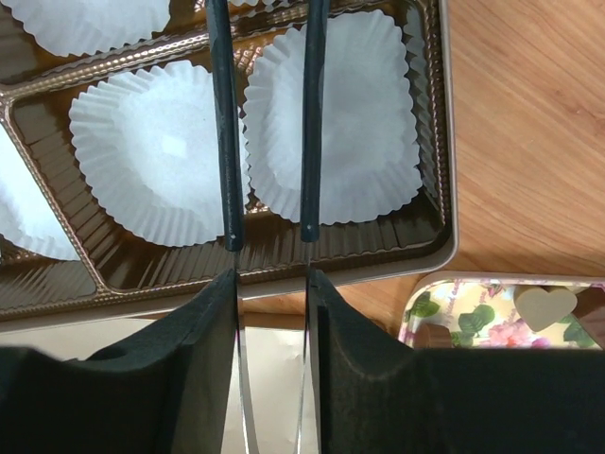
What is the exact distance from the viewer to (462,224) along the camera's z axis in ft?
0.709

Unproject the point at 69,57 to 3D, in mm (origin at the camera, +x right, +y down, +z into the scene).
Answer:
(-96, -70, 163)

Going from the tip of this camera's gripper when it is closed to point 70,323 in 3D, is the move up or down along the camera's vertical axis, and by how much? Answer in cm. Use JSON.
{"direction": "down", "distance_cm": 2.8}

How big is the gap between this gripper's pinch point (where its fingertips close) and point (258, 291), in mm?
29

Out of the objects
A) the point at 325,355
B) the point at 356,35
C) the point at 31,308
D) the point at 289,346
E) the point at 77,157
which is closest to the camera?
the point at 325,355

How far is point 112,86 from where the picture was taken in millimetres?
170

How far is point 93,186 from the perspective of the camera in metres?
0.184

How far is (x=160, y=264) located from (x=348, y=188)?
3.93 inches

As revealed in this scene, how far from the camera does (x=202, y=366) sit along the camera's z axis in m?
0.088

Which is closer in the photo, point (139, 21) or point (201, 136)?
point (139, 21)

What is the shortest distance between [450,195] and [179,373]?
118 mm

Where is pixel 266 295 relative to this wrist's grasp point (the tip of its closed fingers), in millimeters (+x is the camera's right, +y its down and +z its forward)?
(-5, 11, 25)

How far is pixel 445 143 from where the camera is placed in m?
0.142

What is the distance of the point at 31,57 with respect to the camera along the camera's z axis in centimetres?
15.7

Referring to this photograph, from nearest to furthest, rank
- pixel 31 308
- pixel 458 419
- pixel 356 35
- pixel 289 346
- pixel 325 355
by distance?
pixel 458 419
pixel 325 355
pixel 356 35
pixel 31 308
pixel 289 346

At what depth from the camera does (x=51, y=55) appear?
162 millimetres

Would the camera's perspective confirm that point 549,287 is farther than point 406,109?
Yes

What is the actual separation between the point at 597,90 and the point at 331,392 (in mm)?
183

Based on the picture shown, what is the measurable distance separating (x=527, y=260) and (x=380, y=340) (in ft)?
0.586

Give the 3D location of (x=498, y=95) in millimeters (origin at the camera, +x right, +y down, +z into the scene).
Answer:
(87, -59, 182)

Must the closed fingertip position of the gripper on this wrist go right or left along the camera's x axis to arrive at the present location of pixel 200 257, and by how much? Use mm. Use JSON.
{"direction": "left", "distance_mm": 39}

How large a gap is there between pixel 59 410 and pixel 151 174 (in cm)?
18.0

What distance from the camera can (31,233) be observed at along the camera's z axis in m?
0.224

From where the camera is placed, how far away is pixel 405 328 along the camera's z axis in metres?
0.234

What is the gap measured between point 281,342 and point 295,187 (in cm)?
11.8

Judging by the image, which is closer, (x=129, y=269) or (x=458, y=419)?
(x=458, y=419)

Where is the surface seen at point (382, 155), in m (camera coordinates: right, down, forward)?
(0.037, -0.033, 0.189)
